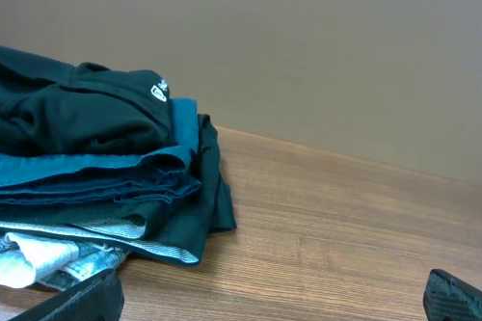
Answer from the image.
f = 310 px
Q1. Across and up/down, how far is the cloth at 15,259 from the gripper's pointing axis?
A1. The in-plane displacement from the gripper axis to the cloth at 15,259 amounts to 19.9 centimeters left and 9.1 centimeters down.

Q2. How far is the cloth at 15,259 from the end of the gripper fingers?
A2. From the end effector fingertips to the cloth at 15,259 it is 24.6 centimeters.

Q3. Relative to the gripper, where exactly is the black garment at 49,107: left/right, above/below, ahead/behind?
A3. The hand-frame displacement from the fingertips to the black garment at 49,107 is 19.4 centimeters left, 0.7 centimeters up and 19.3 centimeters forward.

